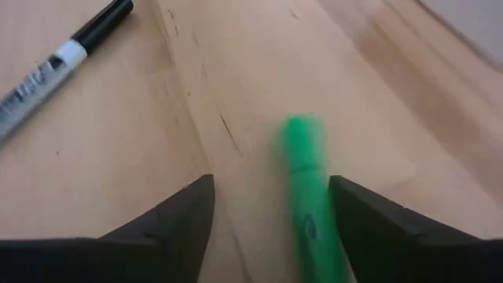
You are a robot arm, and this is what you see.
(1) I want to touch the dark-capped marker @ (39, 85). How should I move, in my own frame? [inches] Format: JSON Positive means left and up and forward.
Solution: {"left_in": 4.5, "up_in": 1.5, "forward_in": 1.2}
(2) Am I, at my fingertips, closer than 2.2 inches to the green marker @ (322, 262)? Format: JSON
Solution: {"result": true}
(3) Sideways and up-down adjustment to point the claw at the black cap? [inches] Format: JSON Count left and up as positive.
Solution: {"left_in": 3.8, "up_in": 2.5}
